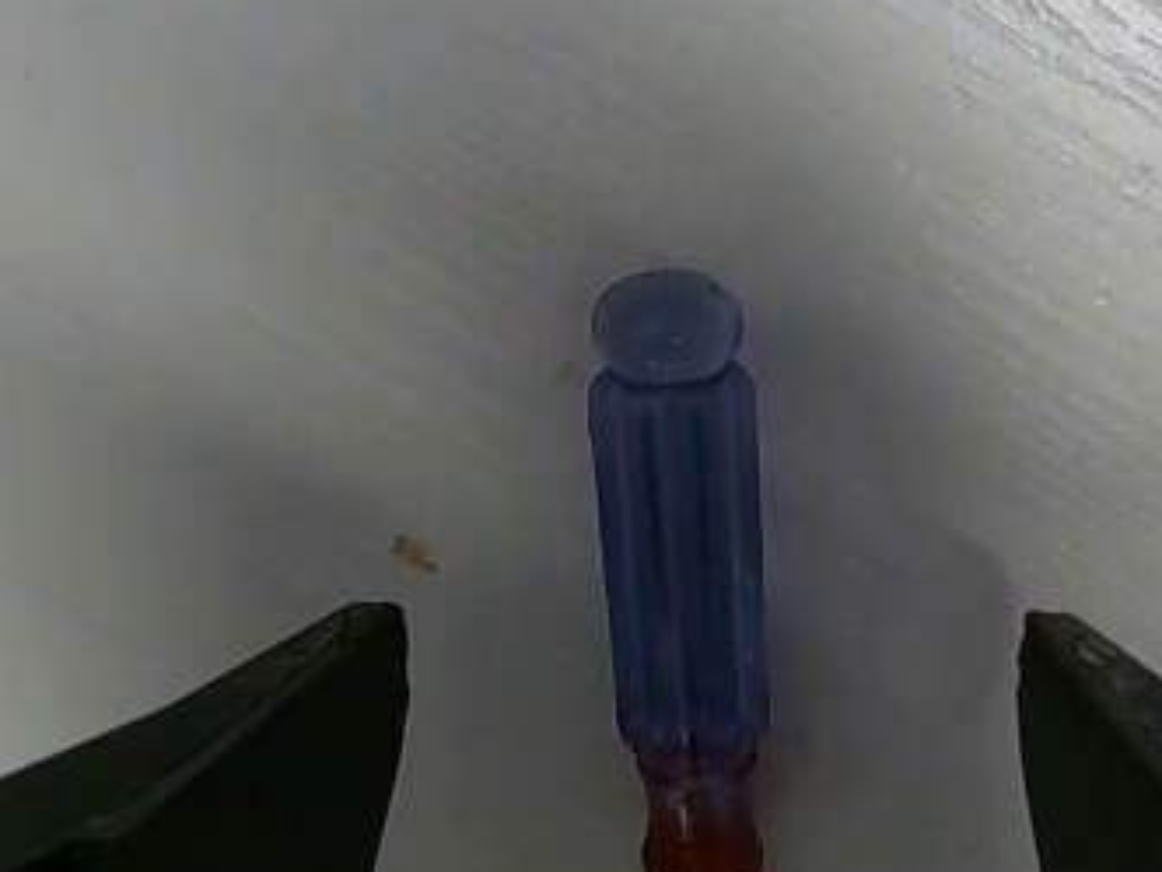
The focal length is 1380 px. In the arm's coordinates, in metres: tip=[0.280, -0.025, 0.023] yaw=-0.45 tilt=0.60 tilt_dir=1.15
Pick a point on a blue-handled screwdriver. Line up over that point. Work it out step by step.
Blue-handled screwdriver: at (677, 400)
Where the gripper would land: (706, 631)
Error right in the image ~ -0.002 m
Error up in the image ~ 0.026 m
Image right, in the arm's axes = (cos(yaw), sin(yaw)) = (cos(-0.45), sin(-0.45)) = (0.900, -0.435)
Image up, in the arm's axes = (-sin(yaw), cos(yaw)) = (0.435, 0.900)
Move = error right * image right + error up * image up = -0.002 * (0.900, -0.435) + 0.026 * (0.435, 0.900) = (0.010, 0.024) m
Target = tip + move = (0.280, -0.025) + (0.010, 0.024) = (0.290, -0.001) m
Distance to move = sqrt(0.010**2 + 0.024**2) = 0.026 m
Lined up before the move (within 0.02 m)? 0.026 >= 0.02, so no
